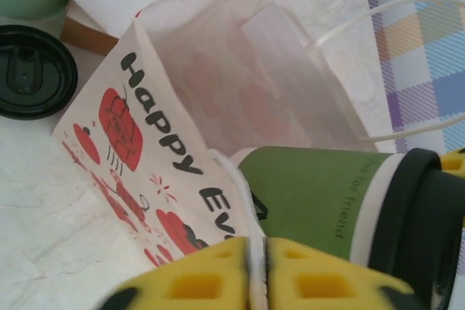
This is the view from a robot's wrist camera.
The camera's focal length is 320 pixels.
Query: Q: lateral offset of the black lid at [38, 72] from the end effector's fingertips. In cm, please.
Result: The lateral offset of the black lid at [38, 72] from the gripper fingertips is 22.2 cm left.
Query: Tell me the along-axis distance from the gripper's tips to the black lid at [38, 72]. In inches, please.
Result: For the fingertips to be even with the black lid at [38, 72], the arm must advance 9.9 in.
